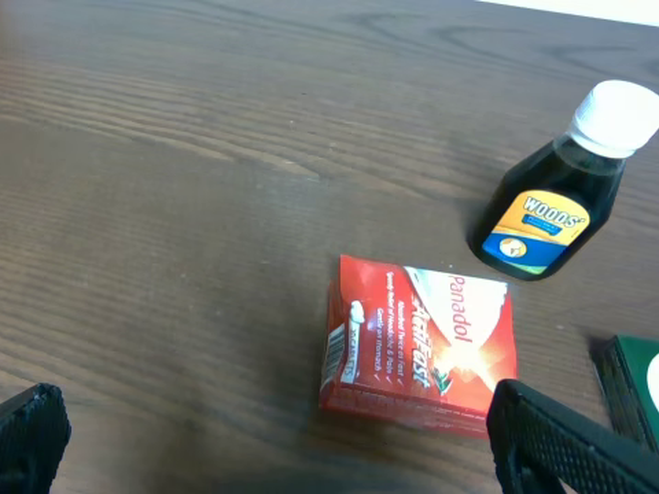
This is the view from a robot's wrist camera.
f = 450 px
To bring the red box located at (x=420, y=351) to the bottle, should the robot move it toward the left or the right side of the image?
right

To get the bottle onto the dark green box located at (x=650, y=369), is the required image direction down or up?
down

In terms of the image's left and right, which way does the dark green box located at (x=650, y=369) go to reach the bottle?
left

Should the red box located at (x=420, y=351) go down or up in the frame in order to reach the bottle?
up

